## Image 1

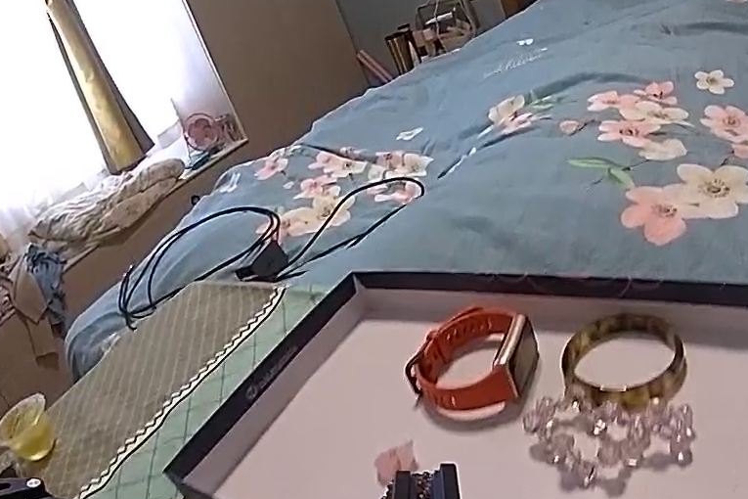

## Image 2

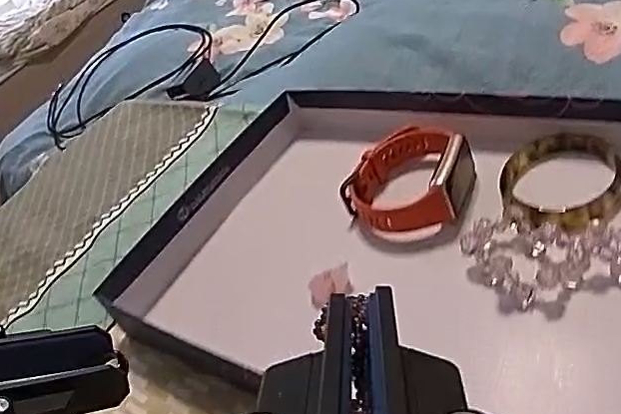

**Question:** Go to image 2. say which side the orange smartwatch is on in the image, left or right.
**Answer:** right

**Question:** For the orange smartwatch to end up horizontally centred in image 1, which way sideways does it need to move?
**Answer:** left

